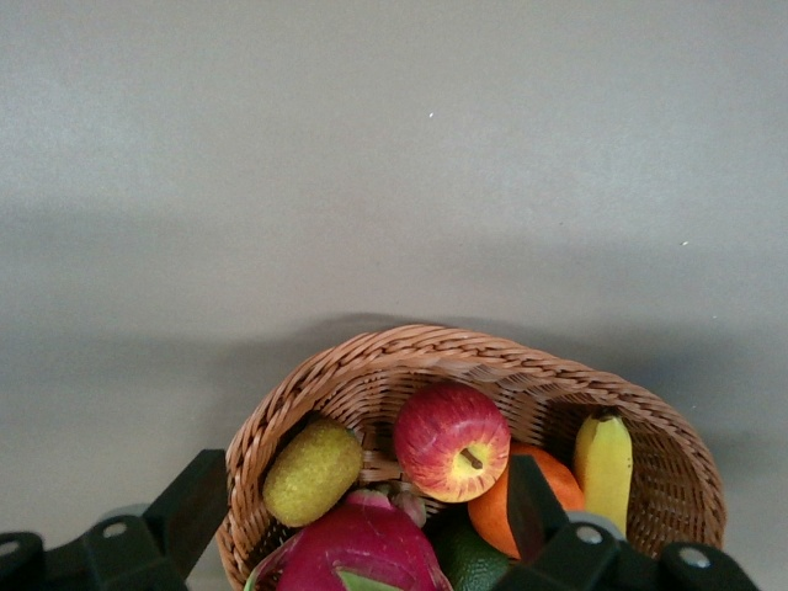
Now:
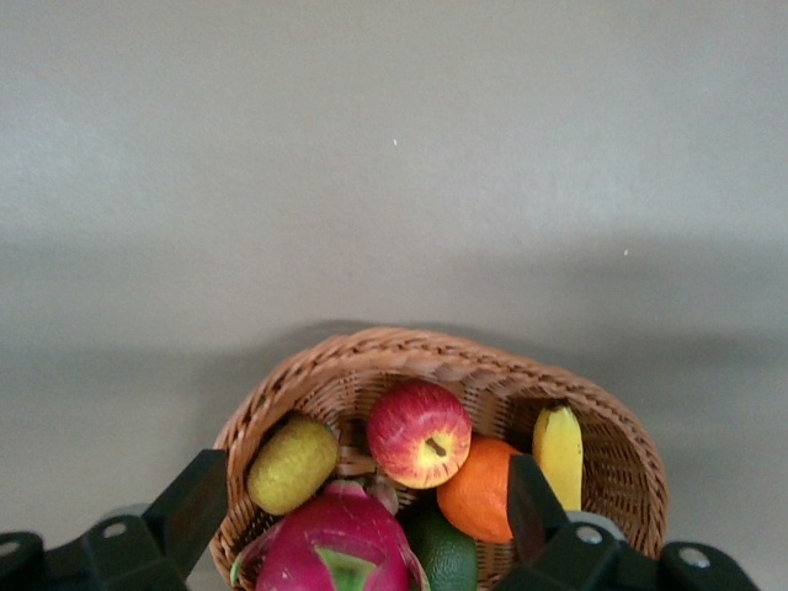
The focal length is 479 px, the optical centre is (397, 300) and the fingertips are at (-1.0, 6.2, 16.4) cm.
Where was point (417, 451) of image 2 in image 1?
[451, 463]
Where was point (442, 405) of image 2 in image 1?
[480, 413]
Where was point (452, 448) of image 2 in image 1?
[489, 460]
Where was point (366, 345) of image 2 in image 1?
[396, 345]
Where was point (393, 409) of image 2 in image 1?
[425, 416]
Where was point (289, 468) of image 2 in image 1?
[309, 478]
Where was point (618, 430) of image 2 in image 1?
[673, 442]
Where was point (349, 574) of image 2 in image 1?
out of view
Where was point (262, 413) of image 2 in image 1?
[280, 417]
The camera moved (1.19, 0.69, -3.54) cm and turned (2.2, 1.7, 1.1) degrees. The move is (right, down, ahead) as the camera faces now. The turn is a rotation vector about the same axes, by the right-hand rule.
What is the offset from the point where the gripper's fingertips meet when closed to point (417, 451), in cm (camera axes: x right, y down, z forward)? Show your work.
Same point in image 1: (451, 463)
Lens distortion: small
With the camera's turn undone = (451, 463) rotated by (-2.2, -1.7, -1.1) degrees = (441, 482)
Parallax in y = 482 - 451 = 31 px
Pixels from centre = 482 - 300 = 182 px
Depth = (focal length × move down - pixels from centre × move ahead) / parallax = (479 × 0.69 - 182 × (-3.54)) / 31 = (330.51 - (-644.28)) / 31 = 974.79 / 31 = 31.4 cm
Right of the camera = (x - centre x) × depth / focal length = (417 - 397) × 31.4 / 479 = 1.3 cm
Down from the camera = (y - centre y) × depth / focal length = (451 - 300) × 31.4 / 479 = 9.9 cm
From the fingertips = (right, down, depth) - fingertips = (1.3, 9.9, 31.4) - (-1.0, 6.2, 16.4) = (2.3, 3.7, 15.0) cm
Would the fingertips close on that exact spot? no
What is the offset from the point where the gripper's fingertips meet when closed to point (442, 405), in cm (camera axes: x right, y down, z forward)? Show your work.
Same point in image 1: (480, 413)
Lens distortion: small
With the camera's turn undone = (480, 413) rotated by (-2.2, -1.7, -1.1) degrees = (469, 431)
Parallax in x = 469 - 442 = 27 px
Pixels from centre = 469 - 397 = 72 px
Depth = (focal length × move right - pixels from centre × move ahead) / parallax = (479 × 1.19 - 72 × (-3.54)) / 27 = (570.01 - (-254.88)) / 27 = 824.89 / 27 = 30.6 cm
Right of the camera = (x - centre x) × depth / focal length = (442 - 397) × 30.6 / 479 = 2.9 cm
Down from the camera = (y - centre y) × depth / focal length = (405 - 300) × 30.6 / 479 = 6.7 cm
From the fingertips = (right, down, depth) - fingertips = (2.9, 6.7, 30.6) - (-1.0, 6.2, 16.4) = (3.9, 0.5, 14.2) cm
Would the fingertips close on that exact spot? no
